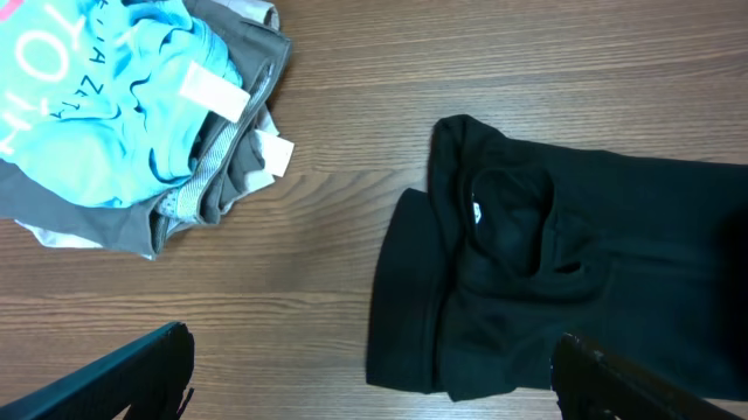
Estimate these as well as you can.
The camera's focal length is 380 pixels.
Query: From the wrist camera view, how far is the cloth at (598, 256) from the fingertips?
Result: Around 340 millimeters, I'd say.
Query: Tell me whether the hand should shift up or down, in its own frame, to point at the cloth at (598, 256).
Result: It's down in the gripper's frame.
